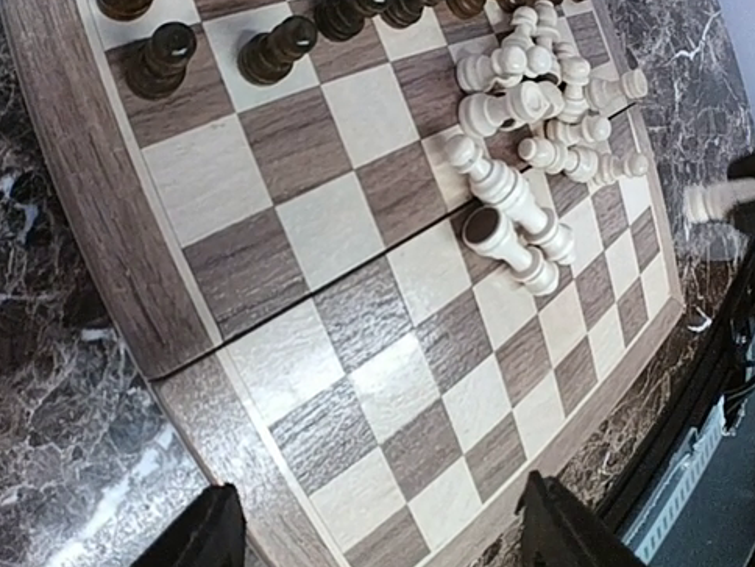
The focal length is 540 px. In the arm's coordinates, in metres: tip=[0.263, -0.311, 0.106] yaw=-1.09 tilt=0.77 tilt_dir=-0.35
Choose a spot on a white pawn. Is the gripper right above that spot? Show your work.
White pawn: pixel (593, 130)
Spot straight below the gripper: (249, 426)
Offset right in the picture ~ 0.139 m
Offset up in the picture ~ 0.101 m
Picture right, in the arm's axes = (cos(yaw), sin(yaw)) = (cos(-1.09), sin(-1.09)) = (0.462, -0.887)
Picture up, in the arm's axes = (-sin(yaw), cos(yaw)) = (0.887, 0.462)
Move = offset right * picture right + offset up * picture up = 0.139 * (0.462, -0.887) + 0.101 * (0.887, 0.462) = (0.154, -0.077) m
Goal = tip + move = (0.263, -0.311) + (0.154, -0.077) = (0.417, -0.388) m
Distance to move = sqrt(0.154**2 + (-0.077)**2) = 0.172 m
Lined up (within 0.02 m)? 0.172 >= 0.02, so no
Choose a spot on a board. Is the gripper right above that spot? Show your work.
Board: pixel (378, 402)
Spot straight below the gripper: (249, 426)
Offset right in the picture ~ 0.046 m
Offset up in the picture ~ 0.001 m
Picture right, in the arm's axes = (cos(yaw), sin(yaw)) = (cos(-1.09), sin(-1.09)) = (0.462, -0.887)
Picture up, in the arm's axes = (-sin(yaw), cos(yaw)) = (0.887, 0.462)
Move = offset right * picture right + offset up * picture up = 0.046 * (0.462, -0.887) + 0.001 * (0.887, 0.462) = (0.022, -0.040) m
Goal = tip + move = (0.263, -0.311) + (0.022, -0.040) = (0.285, -0.351) m
Distance to move = sqrt(0.022**2 + (-0.040)**2) = 0.046 m
Lined up (within 0.02 m)? 0.046 >= 0.02, so no
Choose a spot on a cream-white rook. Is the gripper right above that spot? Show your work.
Cream-white rook: pixel (489, 231)
Spot straight below the gripper: (249, 426)
Offset right in the picture ~ 0.084 m
Offset up in the picture ~ 0.058 m
Picture right, in the arm's axes = (cos(yaw), sin(yaw)) = (cos(-1.09), sin(-1.09)) = (0.462, -0.887)
Picture up, in the arm's axes = (-sin(yaw), cos(yaw)) = (0.887, 0.462)
Move = offset right * picture right + offset up * picture up = 0.084 * (0.462, -0.887) + 0.058 * (0.887, 0.462) = (0.090, -0.048) m
Goal = tip + move = (0.263, -0.311) + (0.090, -0.048) = (0.353, -0.359) m
Distance to move = sqrt(0.090**2 + (-0.048)**2) = 0.102 m
Lined up (within 0.02 m)? 0.102 >= 0.02, so no
